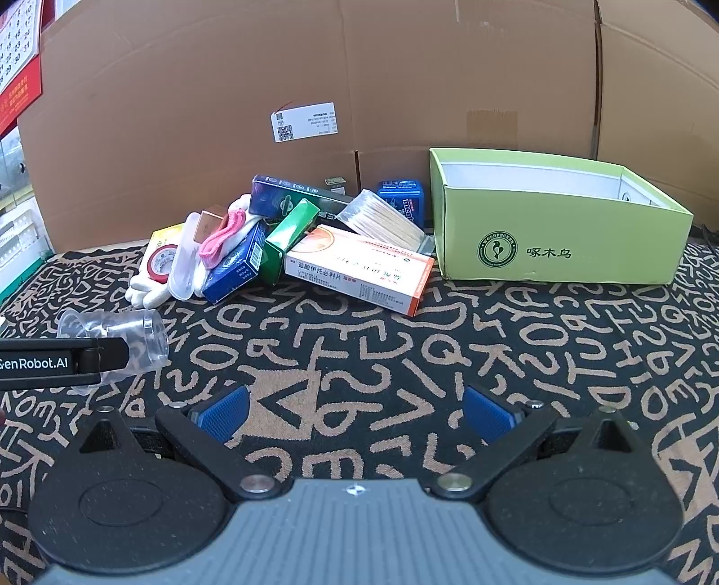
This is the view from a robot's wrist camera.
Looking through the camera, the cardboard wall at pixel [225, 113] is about 357 mm away.
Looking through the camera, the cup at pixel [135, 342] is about 192 mm away.
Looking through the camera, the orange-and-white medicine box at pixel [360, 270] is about 266 mm away.
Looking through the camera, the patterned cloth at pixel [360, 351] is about 232 mm away.
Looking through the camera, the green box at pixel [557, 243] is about 253 mm away.
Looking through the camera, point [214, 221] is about 305 mm away.
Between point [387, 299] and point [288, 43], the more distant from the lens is point [288, 43].
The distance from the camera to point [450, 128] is 358 mm.
